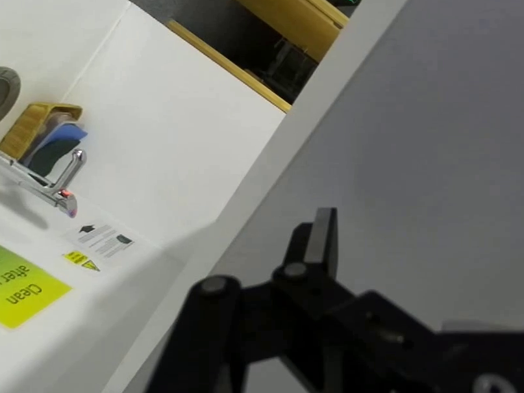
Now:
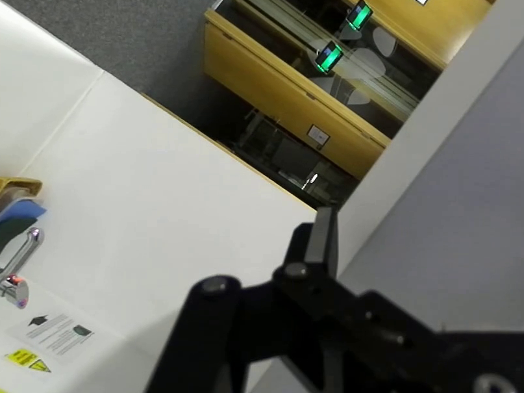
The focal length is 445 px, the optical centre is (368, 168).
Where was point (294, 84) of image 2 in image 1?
[321, 13]
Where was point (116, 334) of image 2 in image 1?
[153, 244]
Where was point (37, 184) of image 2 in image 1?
[78, 109]
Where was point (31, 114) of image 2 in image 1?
[68, 45]
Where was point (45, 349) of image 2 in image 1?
[94, 252]
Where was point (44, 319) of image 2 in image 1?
[92, 228]
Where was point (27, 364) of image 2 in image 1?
[80, 263]
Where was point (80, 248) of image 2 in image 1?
[118, 168]
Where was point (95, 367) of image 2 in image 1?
[136, 270]
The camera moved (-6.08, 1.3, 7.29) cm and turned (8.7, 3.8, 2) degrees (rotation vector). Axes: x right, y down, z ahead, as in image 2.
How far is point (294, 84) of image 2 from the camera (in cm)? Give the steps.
Match in image 1: (321, 13)
Lens distortion: small
With the camera's turn undone = (321, 13) rotated by (-8.7, -3.8, -2) degrees = (289, 87)
Parallax in x = 289 − 294 = -5 px, too small to triangulate
Depth by eye ≈ 478.2 cm
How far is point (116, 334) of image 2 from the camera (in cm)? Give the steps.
Match in image 1: (153, 244)
Lens distortion: small
With the camera's turn undone = (153, 244) rotated by (-8.7, -3.8, -2) degrees = (110, 329)
Parallax in x = 110 − 116 = -6 px, too small to triangulate
Depth by eye ≈ 125.2 cm
